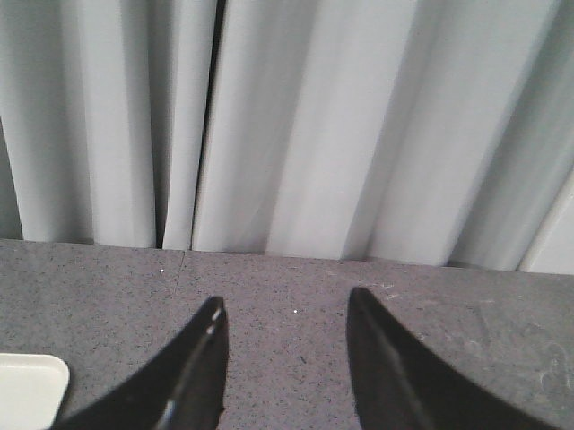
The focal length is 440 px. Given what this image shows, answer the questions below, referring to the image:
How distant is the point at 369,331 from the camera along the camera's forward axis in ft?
0.304

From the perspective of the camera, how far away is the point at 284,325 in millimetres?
573

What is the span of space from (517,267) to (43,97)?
0.755m

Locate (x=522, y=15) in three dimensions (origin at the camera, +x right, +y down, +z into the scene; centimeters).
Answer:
(28.4, -22.6, 53.1)

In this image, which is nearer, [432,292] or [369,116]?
[369,116]

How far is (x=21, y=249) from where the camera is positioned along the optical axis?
2.055 ft

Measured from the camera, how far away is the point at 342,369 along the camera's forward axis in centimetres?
52.9

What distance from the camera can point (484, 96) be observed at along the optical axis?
0.586 metres

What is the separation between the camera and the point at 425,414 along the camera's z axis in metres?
0.063

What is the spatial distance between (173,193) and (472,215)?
0.469 metres

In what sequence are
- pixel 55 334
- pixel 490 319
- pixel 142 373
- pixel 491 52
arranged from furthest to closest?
pixel 490 319 > pixel 491 52 > pixel 55 334 > pixel 142 373

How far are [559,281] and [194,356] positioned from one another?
2.621 feet

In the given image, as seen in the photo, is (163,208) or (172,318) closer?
(172,318)

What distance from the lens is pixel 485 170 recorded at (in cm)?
64.2

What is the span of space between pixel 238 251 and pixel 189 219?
100 mm

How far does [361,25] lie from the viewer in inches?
20.76

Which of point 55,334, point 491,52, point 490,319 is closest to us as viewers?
point 55,334

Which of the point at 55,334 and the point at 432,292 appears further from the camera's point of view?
the point at 432,292

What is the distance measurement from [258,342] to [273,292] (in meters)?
0.090

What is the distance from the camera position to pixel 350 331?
0.372 feet

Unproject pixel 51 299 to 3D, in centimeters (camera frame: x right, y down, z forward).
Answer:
(-29.2, 11.9, 55.8)

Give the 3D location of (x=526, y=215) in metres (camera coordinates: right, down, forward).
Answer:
(0.372, 0.017, 0.685)

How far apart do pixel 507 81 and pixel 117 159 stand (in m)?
0.516
